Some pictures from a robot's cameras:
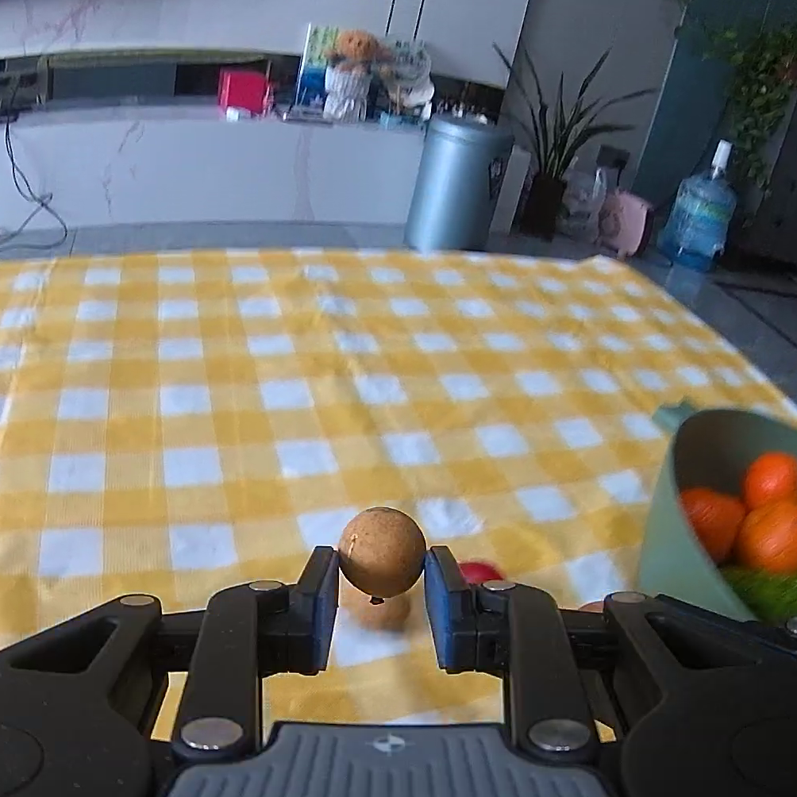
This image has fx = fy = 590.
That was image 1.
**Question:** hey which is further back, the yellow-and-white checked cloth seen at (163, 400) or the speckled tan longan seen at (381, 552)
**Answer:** the yellow-and-white checked cloth

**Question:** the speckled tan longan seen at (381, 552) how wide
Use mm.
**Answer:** 24 mm

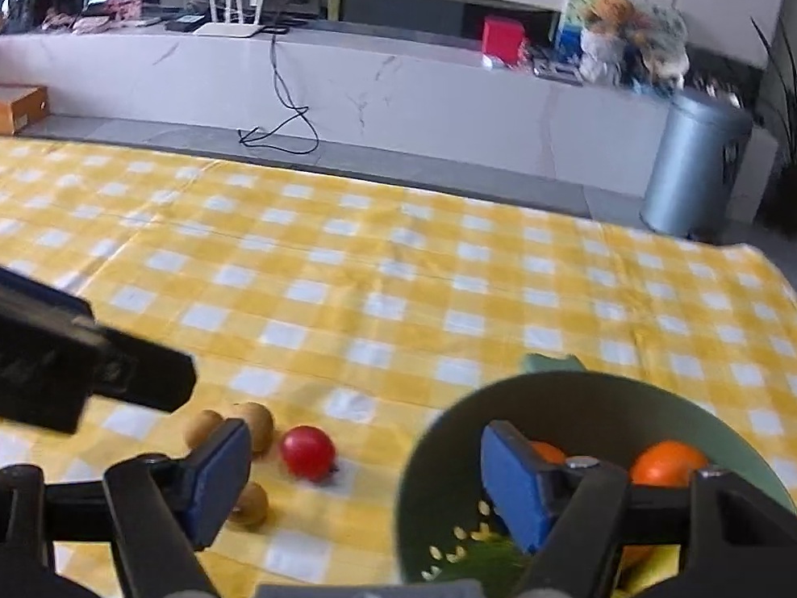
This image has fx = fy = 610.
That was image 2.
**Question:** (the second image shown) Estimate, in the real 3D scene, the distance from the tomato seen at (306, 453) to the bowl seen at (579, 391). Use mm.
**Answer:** 147 mm

